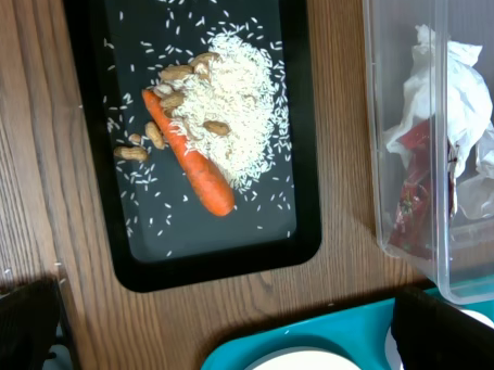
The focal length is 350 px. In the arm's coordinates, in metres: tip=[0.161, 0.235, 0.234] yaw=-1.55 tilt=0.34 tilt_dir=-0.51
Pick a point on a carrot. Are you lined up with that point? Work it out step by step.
Carrot: pixel (210, 185)
Where the gripper would land: (180, 170)
Gap right in the image: about 0.025 m
Gap up in the image: about -0.010 m
Image right, in the arm's axes = (cos(yaw), sin(yaw)) = (cos(-1.55), sin(-1.55)) = (0.021, -1.000)
Image up, in the arm's axes = (-sin(yaw), cos(yaw)) = (1.000, 0.021)
Move = gap right * image right + gap up * image up = 0.025 * (0.021, -1.000) + (-0.010) * (1.000, 0.021) = (-0.009, -0.025) m
New position = tip + move = (0.161, 0.235) + (-0.009, -0.025) = (0.152, 0.210) m
Distance to move = sqrt((-0.009)^2 + (-0.025)^2) = 0.027 m
Lined up (within 0.02 m)? 0.027 >= 0.02, so no
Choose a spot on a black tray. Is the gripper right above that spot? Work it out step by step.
Black tray: pixel (202, 249)
Where the gripper would land: (180, 170)
Gap right in the image: about 0.020 m
Gap up in the image: about -0.078 m
Image right, in the arm's axes = (cos(yaw), sin(yaw)) = (cos(-1.55), sin(-1.55)) = (0.021, -1.000)
Image up, in the arm's axes = (-sin(yaw), cos(yaw)) = (1.000, 0.021)
Move = gap right * image right + gap up * image up = 0.020 * (0.021, -1.000) + (-0.078) * (1.000, 0.021) = (-0.078, -0.022) m
New position = tip + move = (0.161, 0.235) + (-0.078, -0.022) = (0.083, 0.213) m
Distance to move = sqrt((-0.078)^2 + (-0.022)^2) = 0.081 m
Lined up (within 0.02 m)? 0.081 >= 0.02, so no
